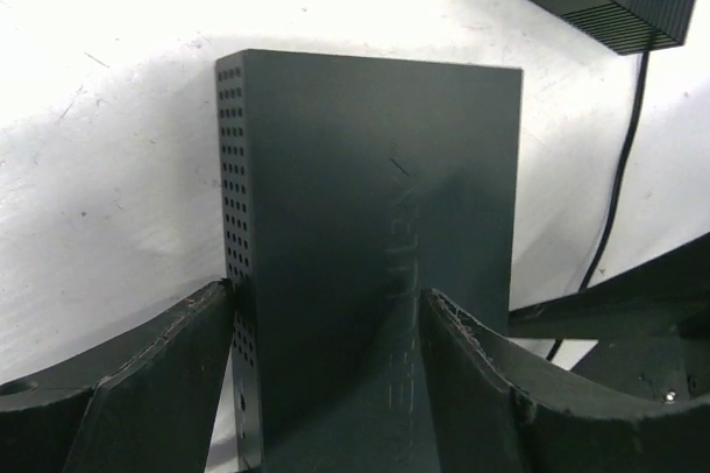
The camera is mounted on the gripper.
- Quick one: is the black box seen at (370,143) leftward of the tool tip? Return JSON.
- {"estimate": false}
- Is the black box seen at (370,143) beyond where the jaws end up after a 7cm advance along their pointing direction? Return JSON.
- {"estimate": false}
